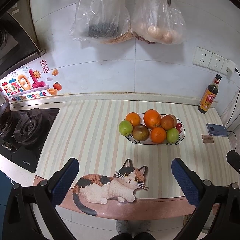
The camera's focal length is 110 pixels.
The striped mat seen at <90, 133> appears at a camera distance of 49.3 centimeters.
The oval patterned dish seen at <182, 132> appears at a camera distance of 43.5 centimeters.
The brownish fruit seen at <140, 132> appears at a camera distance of 40.9 centimeters.
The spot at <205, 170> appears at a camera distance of 33.6 centimeters.
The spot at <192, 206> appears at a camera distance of 25.7 centimeters.
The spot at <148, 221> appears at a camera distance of 26.2 centimeters.
